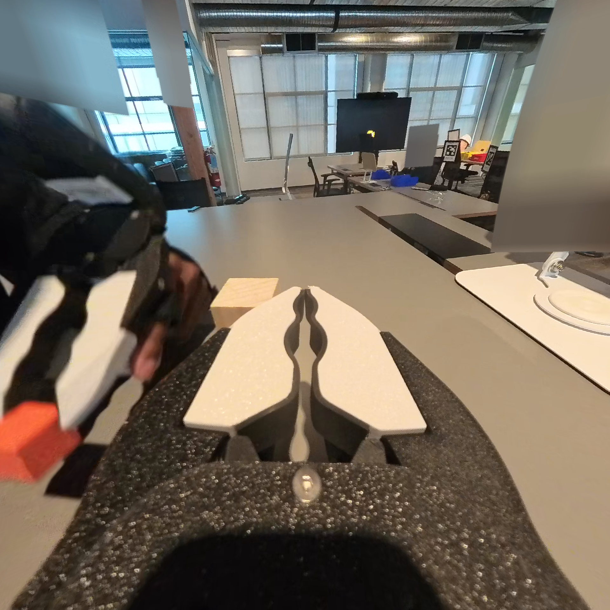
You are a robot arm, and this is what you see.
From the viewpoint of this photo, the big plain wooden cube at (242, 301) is 16.1cm away.
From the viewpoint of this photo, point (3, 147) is 12.7cm away.
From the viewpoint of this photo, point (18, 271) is 17.9cm away.
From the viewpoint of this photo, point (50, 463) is 13.0cm away.
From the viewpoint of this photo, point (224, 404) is 6.7cm away.
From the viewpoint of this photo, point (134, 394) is 21.8cm away.
